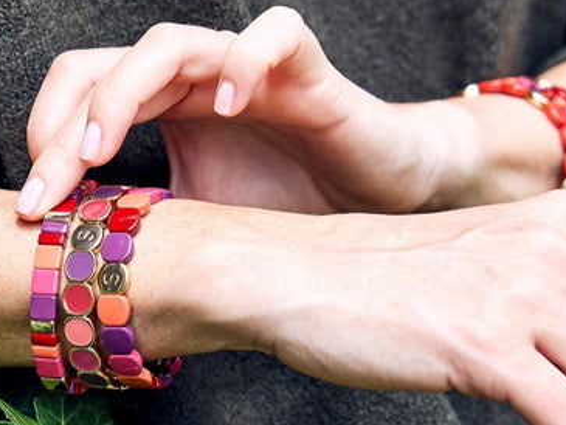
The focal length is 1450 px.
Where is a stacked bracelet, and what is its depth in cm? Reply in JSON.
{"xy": [92, 293], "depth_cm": 46.4}
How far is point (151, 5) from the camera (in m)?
0.58
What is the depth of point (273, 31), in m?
0.48
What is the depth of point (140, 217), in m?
0.48
